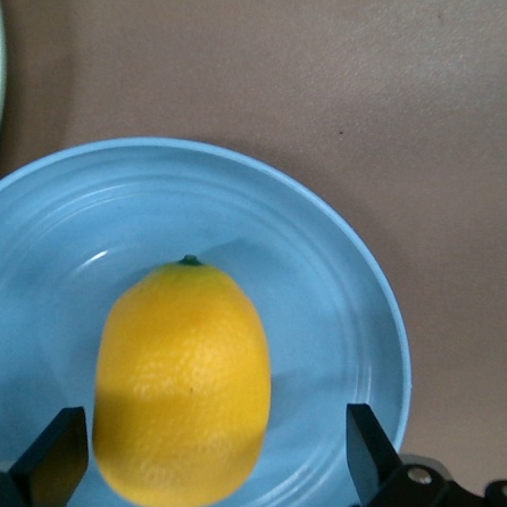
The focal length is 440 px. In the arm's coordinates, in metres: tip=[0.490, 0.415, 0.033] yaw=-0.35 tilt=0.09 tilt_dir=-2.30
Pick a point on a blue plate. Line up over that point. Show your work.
Blue plate: at (334, 274)
Going straight down, the gripper lands at: (217, 413)
Offset right in the picture: about 0.045 m
Offset up in the picture: about 0.048 m
Picture right, in the arm's axes = (cos(yaw), sin(yaw)) = (cos(-0.35), sin(-0.35)) = (0.939, -0.343)
Picture up, in the arm's axes = (-sin(yaw), cos(yaw)) = (0.343, 0.939)
Move = offset right * picture right + offset up * picture up = 0.045 * (0.939, -0.343) + 0.048 * (0.343, 0.939) = (0.059, 0.030) m
New position = tip + move = (0.490, 0.415) + (0.059, 0.030) = (0.549, 0.445) m
Distance to move = sqrt(0.059^2 + 0.030^2) = 0.066 m
Lined up before moving (within 0.02 m)? 0.066 >= 0.02, so no
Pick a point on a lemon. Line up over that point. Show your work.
Lemon: at (182, 387)
Going straight down, the gripper lands at: (217, 413)
Offset right in the picture: about -0.008 m
Offset up in the picture: about 0.025 m
Picture right, in the arm's axes = (cos(yaw), sin(yaw)) = (cos(-0.35), sin(-0.35)) = (0.939, -0.343)
Picture up, in the arm's axes = (-sin(yaw), cos(yaw)) = (0.343, 0.939)
Move = offset right * picture right + offset up * picture up = -0.008 * (0.939, -0.343) + 0.025 * (0.343, 0.939) = (0.001, 0.026) m
New position = tip + move = (0.490, 0.415) + (0.001, 0.026) = (0.491, 0.441) m
Distance to move = sqrt(0.001^2 + 0.026^2) = 0.026 m
Lined up before moving (within 0.02 m)? 0.026 >= 0.02, so no
